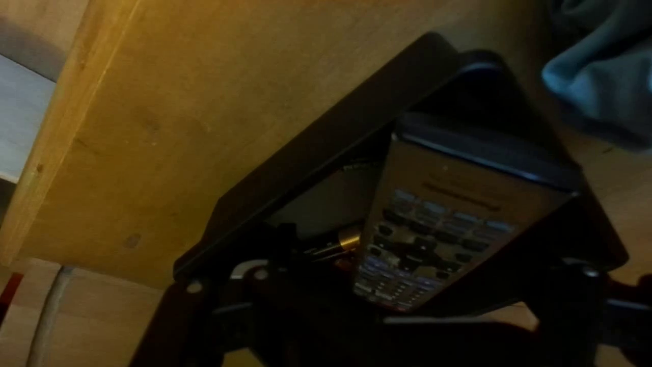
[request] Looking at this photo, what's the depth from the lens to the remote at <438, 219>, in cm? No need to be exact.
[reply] 12 cm
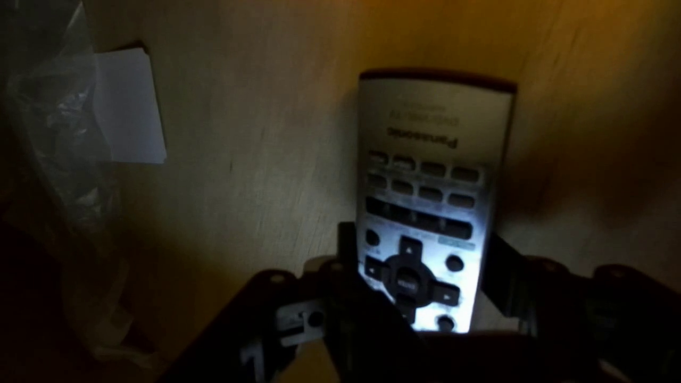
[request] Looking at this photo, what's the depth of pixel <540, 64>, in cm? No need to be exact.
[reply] 13 cm
